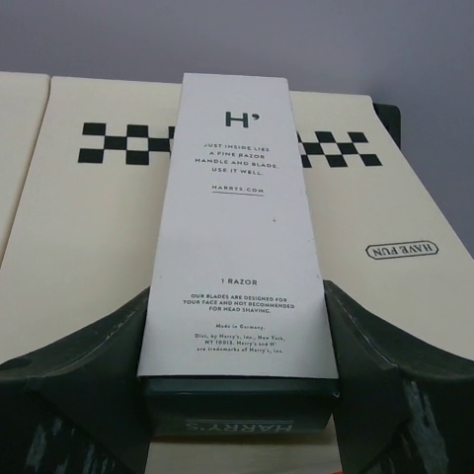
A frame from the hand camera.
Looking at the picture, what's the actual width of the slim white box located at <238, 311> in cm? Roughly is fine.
approximately 5 centimeters
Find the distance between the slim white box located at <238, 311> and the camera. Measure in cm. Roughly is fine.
approximately 12 centimeters
